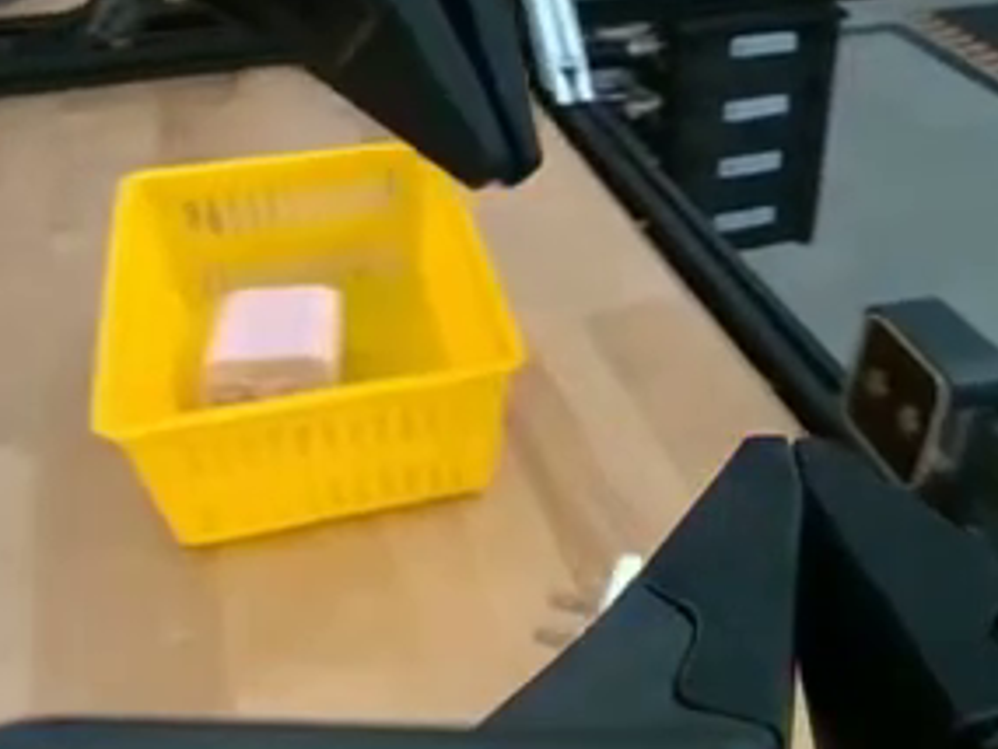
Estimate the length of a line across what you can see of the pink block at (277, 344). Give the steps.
Actual size ~ 4.2 cm
Edge pixels: (208, 344), (341, 344)
Size in the image = 341 - 208 = 133 px
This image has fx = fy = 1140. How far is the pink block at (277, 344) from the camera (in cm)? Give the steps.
Depth = focal length * actual size / size in the image = 1140 * 4.2 / 133 = 36.0 cm
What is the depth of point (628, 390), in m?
0.40
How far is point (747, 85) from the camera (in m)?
0.76
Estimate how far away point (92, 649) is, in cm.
29.7
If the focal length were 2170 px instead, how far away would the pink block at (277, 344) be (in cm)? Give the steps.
Depth = focal length * actual size / size in the image = 2170 * 4.2 / 133 = 68.5 cm
